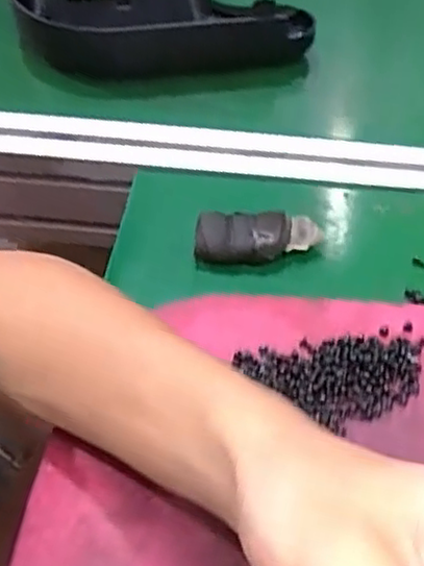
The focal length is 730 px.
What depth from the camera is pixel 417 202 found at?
444 millimetres

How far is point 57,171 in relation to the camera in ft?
1.613

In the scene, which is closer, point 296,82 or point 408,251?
point 408,251

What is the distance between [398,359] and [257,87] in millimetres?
260

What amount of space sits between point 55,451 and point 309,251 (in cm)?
18.1

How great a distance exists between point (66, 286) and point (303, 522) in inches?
7.57

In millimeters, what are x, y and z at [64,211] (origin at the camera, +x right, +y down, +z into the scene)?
(-104, -50, 530)

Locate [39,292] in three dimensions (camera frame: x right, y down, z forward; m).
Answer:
(-0.077, 0.005, 0.333)

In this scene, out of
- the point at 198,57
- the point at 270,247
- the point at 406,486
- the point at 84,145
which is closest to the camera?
the point at 406,486

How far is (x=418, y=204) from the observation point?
443mm

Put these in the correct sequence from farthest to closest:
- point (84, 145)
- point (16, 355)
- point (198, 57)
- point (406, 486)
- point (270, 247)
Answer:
point (198, 57) → point (84, 145) → point (270, 247) → point (16, 355) → point (406, 486)

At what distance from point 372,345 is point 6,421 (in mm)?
779

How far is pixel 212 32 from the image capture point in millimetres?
524

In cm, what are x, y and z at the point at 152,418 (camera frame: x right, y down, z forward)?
(-2.0, 4.7, 24.8)

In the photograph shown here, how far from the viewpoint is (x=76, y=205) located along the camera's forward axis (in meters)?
0.523

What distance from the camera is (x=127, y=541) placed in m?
0.306

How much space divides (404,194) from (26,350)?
257 mm

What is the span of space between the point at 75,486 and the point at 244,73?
33.8 centimetres

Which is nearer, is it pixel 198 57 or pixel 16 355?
pixel 16 355

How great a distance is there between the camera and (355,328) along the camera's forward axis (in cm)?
37.1

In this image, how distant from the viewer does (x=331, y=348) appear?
0.361 m

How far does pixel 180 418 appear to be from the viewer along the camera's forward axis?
0.235 metres

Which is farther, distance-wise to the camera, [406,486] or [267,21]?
[267,21]
